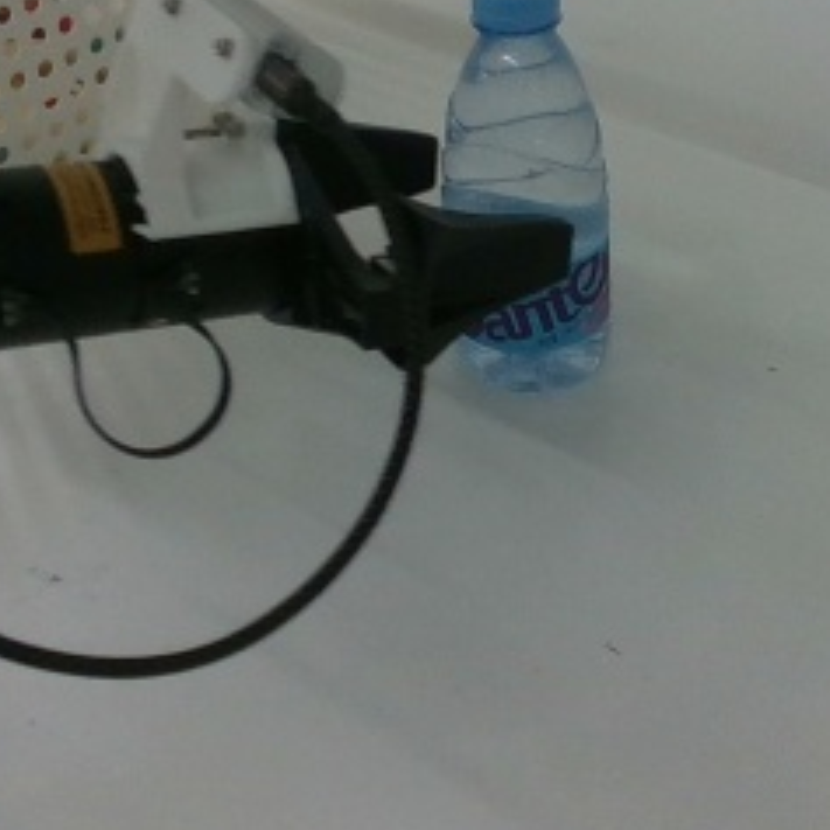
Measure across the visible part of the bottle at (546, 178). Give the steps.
True size ≈ 6.3 cm
Edges: (439, 178), (607, 178)
Apparent size = 607 - 439 = 168 px
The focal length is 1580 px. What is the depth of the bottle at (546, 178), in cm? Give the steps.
Depth = focal length · true size / apparent size = 1580 · 6.3 / 168 = 59.2 cm
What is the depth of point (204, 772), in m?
0.478
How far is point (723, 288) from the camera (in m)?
0.695
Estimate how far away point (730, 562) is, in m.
0.549
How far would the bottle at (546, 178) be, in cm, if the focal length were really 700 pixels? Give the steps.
Depth = focal length · true size / apparent size = 700 · 6.3 / 168 = 26.2 cm
